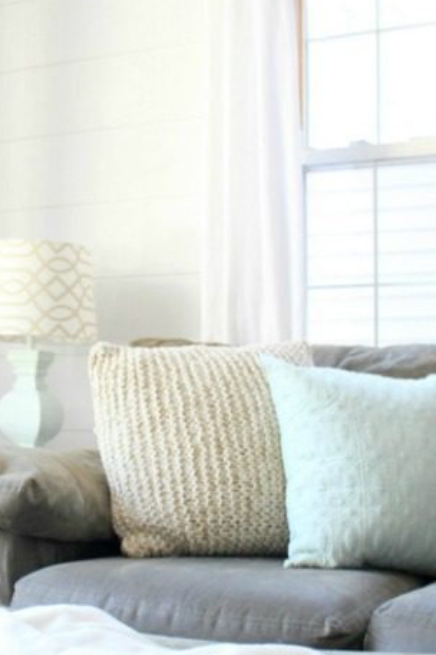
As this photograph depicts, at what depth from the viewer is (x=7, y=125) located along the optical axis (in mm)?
3995

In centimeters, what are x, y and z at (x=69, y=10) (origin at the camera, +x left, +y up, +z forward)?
(51, 109, 393)

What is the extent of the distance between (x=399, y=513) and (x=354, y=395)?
249 millimetres

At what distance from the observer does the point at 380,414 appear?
215cm

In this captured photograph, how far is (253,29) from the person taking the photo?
3.46 m

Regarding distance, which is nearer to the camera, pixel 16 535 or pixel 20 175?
pixel 16 535

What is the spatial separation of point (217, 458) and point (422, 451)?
1.30ft

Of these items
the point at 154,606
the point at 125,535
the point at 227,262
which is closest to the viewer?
the point at 154,606

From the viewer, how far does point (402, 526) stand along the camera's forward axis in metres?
2.05

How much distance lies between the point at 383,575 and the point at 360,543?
0.22 feet

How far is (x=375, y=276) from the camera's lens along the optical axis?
3516 millimetres

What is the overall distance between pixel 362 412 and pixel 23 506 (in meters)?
0.65

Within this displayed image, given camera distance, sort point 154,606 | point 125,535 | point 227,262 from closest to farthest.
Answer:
1. point 154,606
2. point 125,535
3. point 227,262

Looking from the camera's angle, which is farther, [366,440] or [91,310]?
[91,310]

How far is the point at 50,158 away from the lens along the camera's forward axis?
3906 mm

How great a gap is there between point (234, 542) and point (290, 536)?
4.3 inches

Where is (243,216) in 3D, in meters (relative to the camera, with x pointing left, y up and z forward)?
(-0.07, 0.33, 3.40)

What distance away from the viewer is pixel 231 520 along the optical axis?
221 cm

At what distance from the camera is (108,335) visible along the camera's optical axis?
3.74 meters

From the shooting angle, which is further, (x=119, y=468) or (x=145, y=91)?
(x=145, y=91)

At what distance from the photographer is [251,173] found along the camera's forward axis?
3423mm

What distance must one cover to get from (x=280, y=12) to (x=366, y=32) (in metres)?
0.31

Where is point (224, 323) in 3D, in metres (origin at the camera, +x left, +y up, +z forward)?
(-0.02, 0.01, 3.36)
